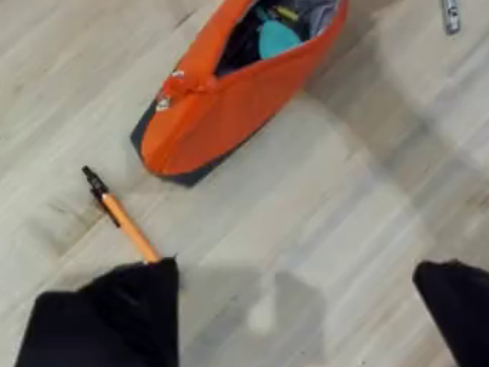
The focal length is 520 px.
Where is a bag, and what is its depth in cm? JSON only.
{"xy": [237, 77], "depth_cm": 40.8}
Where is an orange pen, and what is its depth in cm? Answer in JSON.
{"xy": [119, 216], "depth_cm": 47.3}
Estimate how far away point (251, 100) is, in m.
0.44
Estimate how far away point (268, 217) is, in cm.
49.1
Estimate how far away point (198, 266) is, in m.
0.48
